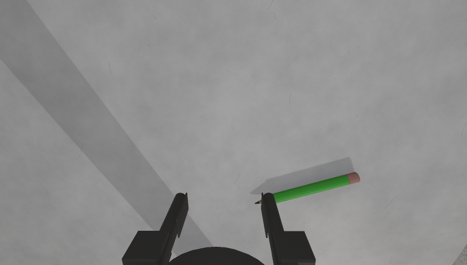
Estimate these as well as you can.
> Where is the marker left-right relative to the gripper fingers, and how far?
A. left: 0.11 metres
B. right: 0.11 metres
B
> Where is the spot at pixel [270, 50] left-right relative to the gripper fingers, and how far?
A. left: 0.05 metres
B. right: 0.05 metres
B
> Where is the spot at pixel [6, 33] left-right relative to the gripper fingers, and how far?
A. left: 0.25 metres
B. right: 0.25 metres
A
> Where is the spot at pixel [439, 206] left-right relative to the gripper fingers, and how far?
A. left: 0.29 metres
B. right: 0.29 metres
B
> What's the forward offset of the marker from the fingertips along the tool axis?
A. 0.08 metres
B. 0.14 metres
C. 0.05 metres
A
